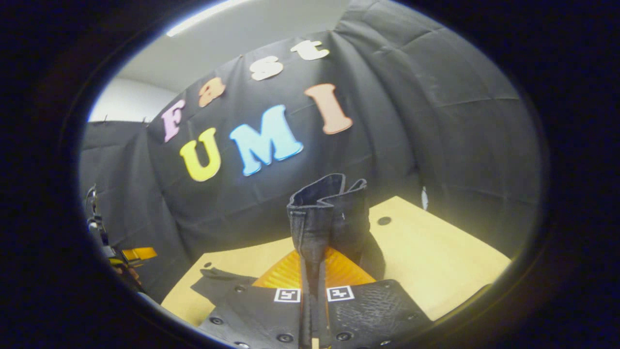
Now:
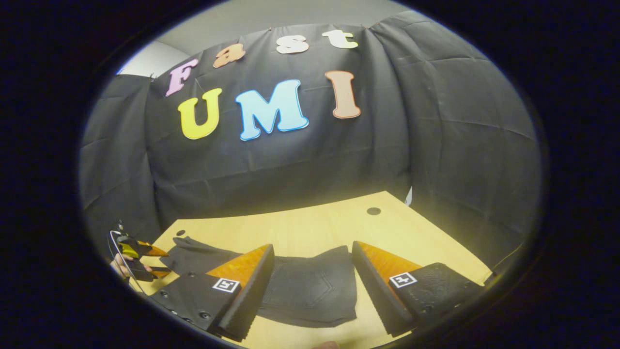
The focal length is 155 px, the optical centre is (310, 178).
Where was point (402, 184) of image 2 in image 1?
[414, 185]
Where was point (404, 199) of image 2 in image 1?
[419, 202]
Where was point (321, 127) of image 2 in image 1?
[316, 147]
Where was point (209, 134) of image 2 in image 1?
[215, 175]
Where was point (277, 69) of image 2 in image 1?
[259, 97]
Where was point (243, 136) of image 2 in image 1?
[246, 172]
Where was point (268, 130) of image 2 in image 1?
[267, 161]
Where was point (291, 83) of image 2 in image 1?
[276, 109]
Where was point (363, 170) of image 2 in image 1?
[369, 180]
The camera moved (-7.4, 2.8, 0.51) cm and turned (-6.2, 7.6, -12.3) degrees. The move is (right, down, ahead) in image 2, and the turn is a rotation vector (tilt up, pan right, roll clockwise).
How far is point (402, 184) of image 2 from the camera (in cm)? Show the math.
Match in image 1: (414, 185)
Lens distortion: too large to triangulate
Estimated depth: about 82.3 cm
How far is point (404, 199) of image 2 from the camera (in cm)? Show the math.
Match in image 1: (419, 202)
Lens distortion: too large to triangulate
Estimated depth: about 85.3 cm
